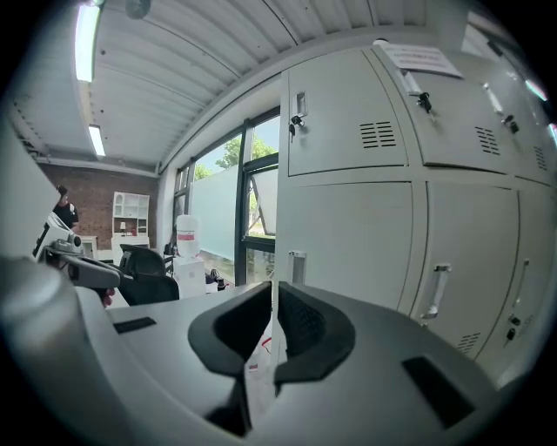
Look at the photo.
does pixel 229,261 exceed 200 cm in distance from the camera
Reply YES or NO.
NO
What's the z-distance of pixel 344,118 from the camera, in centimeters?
Close to 23.5 cm.
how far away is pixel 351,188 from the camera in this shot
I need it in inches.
Close to 9.2 in.
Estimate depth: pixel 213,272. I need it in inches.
The camera is 71.2 in from pixel 213,272.
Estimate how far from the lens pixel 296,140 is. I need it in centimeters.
Around 30.4 cm.
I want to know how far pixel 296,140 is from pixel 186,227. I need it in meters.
I'd say 1.406 m.
